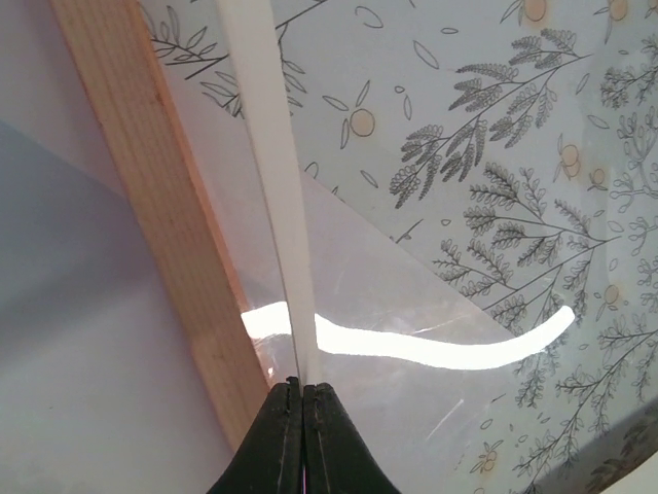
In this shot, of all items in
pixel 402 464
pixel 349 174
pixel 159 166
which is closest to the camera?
pixel 159 166

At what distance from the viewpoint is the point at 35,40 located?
107 millimetres

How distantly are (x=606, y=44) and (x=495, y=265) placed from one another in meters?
0.106

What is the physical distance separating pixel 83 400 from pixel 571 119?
0.207m

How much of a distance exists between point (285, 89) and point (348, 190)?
3.8 cm

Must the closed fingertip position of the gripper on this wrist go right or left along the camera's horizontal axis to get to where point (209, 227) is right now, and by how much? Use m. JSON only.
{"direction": "left", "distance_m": 0.029}

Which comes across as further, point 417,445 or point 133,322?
point 417,445

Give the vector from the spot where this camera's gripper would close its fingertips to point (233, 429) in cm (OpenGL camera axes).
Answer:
(-2.5, -2.4, -4.5)

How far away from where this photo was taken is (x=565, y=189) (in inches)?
7.62

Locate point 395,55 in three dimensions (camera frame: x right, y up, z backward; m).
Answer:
(0.022, 0.065, -0.152)

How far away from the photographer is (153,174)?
4.64 inches

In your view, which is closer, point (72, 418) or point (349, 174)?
point (72, 418)

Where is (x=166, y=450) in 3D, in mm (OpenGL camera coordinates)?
(-50, -62, -132)

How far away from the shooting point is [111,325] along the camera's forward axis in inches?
4.79

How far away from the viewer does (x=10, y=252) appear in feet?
0.358

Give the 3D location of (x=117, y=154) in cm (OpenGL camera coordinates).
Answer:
(-5.7, 2.5, -11.6)

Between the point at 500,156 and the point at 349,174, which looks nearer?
the point at 349,174

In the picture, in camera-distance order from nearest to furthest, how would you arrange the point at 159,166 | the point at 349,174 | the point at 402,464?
the point at 159,166
the point at 349,174
the point at 402,464

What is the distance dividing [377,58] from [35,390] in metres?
0.145

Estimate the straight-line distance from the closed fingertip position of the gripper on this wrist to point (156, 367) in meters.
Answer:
0.056

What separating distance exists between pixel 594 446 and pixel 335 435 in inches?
8.23

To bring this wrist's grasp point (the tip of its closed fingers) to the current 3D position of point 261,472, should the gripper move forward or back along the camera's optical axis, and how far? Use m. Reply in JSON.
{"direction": "back", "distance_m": 0.037}

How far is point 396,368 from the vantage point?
0.166 m

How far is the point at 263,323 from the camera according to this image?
5.55 inches

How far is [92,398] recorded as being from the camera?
0.399 feet

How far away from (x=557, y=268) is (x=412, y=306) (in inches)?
2.93

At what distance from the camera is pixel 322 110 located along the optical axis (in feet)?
0.468
